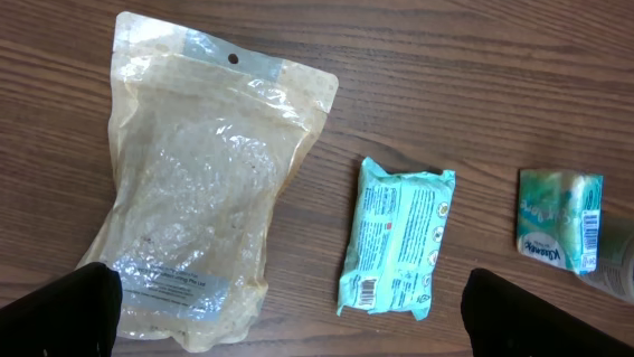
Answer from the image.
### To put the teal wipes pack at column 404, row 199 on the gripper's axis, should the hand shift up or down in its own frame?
Down

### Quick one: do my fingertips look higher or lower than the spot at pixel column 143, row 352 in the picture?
Higher

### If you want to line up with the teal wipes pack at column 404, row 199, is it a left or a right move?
Right

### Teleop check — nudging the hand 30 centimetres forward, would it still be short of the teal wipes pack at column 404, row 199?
No

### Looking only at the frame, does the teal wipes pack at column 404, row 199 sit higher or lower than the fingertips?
Higher

